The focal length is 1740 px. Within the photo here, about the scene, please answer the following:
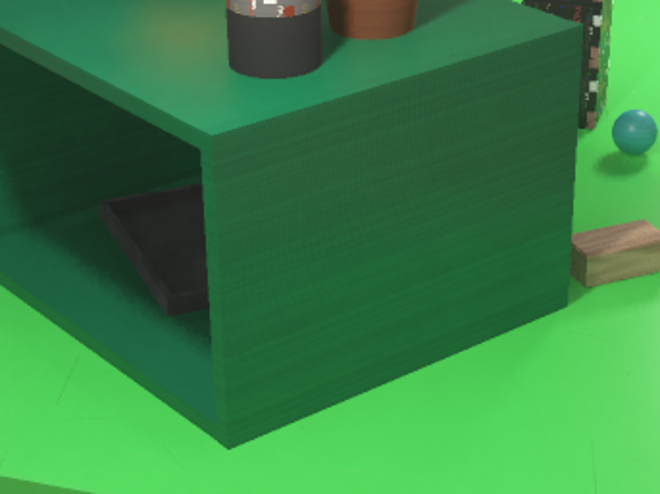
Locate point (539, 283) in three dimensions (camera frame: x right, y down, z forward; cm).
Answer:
(15.1, 2.6, 124.7)

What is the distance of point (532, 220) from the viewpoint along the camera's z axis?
121.8 centimetres

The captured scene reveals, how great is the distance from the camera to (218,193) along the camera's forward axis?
3.386ft

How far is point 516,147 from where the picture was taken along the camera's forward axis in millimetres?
1182

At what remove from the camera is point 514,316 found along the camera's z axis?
4.075ft

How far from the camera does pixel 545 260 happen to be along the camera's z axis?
124.2 centimetres

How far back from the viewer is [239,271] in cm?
106.4

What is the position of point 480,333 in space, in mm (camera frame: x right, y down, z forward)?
(106, 61, 1225)

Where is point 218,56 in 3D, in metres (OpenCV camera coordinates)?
(-0.072, -0.123, 1.136)

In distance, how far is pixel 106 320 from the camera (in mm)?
1243

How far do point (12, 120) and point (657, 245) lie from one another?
19.65 inches

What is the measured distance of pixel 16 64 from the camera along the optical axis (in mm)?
1327

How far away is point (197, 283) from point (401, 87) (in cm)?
26.9

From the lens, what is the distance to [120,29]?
1.19m

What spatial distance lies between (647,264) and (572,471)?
0.924 ft
